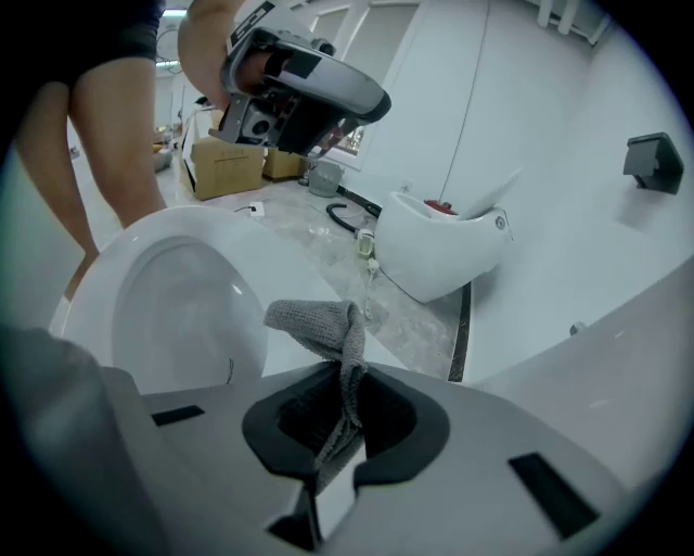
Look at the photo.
**Question:** which of the grey cloth located at (315, 319) and the surface at (438, 212) does the camera see from farther away
**Answer:** surface at (438, 212)

**Question:** What's the camera depth reading for the surface at (244, 261)? (in cm)
**Answer:** 20.2

**Question:** Give me the range from the camera to the surface at (321, 274). (in cm)
**Answer:** 85.1

**Question:** If I'm looking through this camera, how far away is the surface at (427, 172)? (in cm)
**Answer:** 124.2

**Question:** Estimate the distance from the camera to the surface at (324, 275). (in cm)
**Answer:** 85.2

**Question:** For my depth test, please say which of the surface at (253, 172) and the surface at (313, 168) is the farther object.
**Answer:** surface at (313, 168)

